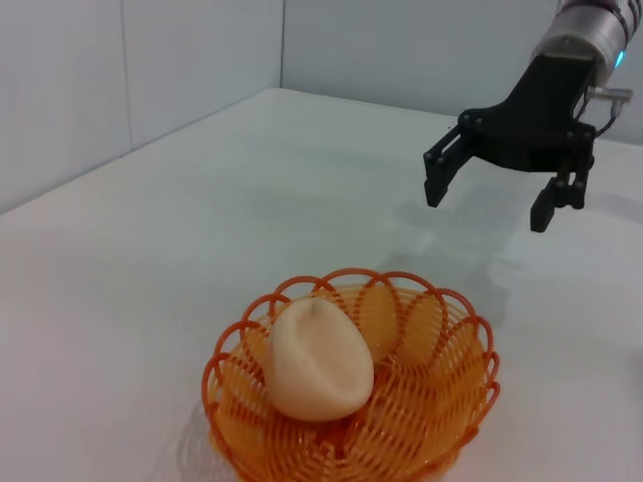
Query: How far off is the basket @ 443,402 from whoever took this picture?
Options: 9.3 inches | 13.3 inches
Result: 13.3 inches
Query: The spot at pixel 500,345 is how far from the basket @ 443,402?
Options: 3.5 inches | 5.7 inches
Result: 3.5 inches
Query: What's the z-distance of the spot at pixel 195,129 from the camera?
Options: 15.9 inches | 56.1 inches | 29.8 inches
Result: 29.8 inches
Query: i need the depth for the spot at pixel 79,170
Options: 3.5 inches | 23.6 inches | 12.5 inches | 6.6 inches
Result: 23.6 inches
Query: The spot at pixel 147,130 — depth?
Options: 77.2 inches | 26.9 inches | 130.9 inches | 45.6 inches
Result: 26.9 inches
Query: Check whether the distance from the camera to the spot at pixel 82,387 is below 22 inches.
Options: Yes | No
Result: Yes
